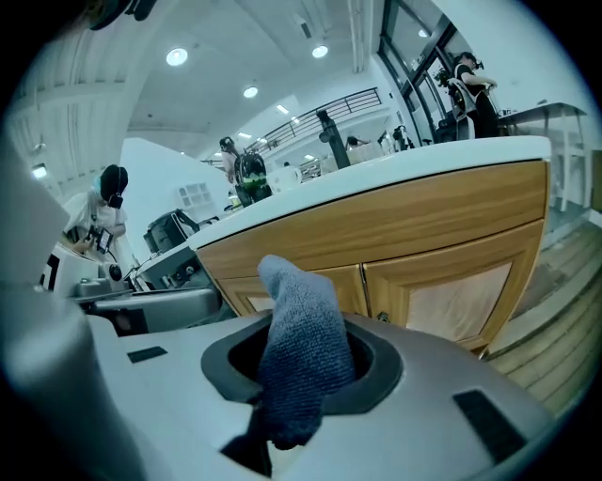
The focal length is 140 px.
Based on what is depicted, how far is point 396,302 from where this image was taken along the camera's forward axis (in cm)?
15.0

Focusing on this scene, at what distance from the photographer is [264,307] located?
254mm

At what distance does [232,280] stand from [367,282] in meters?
0.220

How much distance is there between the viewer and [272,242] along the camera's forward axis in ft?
0.562

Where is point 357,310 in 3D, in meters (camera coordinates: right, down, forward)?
(0.075, 0.095, 0.173)

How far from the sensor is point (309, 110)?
438.4 cm

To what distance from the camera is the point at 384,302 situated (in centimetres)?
15.5

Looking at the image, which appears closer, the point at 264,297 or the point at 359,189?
the point at 359,189

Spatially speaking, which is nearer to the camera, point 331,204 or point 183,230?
point 331,204

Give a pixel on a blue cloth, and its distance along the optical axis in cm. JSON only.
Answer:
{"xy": [298, 348], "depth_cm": 5.4}

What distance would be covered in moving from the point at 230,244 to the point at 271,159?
6774 millimetres

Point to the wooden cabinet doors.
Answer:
(451, 298)

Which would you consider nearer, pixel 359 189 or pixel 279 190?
pixel 359 189

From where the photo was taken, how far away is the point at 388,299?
151mm

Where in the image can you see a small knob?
(383, 318)

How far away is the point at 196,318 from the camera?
0.301ft

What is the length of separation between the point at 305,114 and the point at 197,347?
21.977 feet

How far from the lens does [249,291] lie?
236 millimetres

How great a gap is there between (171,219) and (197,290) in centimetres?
257.9

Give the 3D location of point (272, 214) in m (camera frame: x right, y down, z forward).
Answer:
(-0.033, -0.029, 0.157)
